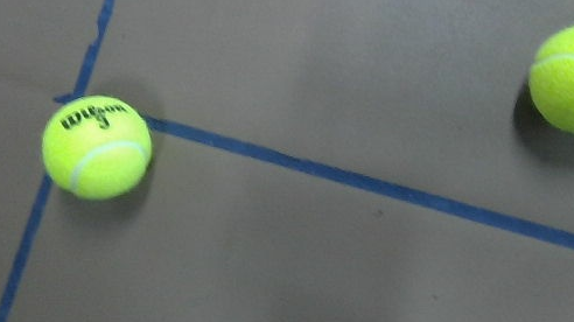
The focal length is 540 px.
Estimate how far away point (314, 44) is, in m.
0.398
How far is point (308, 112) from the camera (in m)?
0.391
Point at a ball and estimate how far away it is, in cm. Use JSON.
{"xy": [96, 137], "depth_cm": 34.1}
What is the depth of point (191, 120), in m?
0.400
